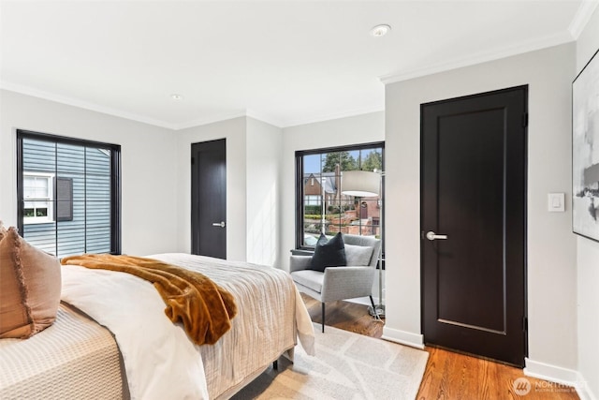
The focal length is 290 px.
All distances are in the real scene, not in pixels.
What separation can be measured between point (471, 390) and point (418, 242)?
108 cm

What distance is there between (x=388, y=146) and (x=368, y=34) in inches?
38.4

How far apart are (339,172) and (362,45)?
196cm

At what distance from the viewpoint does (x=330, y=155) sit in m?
4.04

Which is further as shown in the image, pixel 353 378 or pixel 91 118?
pixel 91 118

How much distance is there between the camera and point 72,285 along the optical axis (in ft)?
5.24

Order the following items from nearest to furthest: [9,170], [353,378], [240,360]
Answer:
1. [240,360]
2. [353,378]
3. [9,170]

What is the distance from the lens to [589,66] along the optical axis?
65.0 inches

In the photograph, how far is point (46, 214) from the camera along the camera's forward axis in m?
3.22

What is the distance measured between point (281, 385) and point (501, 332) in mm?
1706

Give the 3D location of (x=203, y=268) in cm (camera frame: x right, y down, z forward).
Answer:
(-71, 50, 212)

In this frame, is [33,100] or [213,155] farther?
[213,155]

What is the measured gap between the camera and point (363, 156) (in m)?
3.78

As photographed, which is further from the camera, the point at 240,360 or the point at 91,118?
the point at 91,118

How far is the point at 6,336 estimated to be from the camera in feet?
3.55

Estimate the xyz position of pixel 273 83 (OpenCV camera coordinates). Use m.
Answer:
(-0.26, -1.17, 2.91)

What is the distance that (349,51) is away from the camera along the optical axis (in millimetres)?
2262

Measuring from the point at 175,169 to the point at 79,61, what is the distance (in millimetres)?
2172

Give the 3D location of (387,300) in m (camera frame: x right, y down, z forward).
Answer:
(0.81, 0.92, 2.65)

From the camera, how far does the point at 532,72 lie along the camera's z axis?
209 centimetres

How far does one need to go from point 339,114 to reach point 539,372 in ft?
10.4

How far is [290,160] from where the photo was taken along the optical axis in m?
4.28

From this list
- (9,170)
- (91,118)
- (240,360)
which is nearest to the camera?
(240,360)
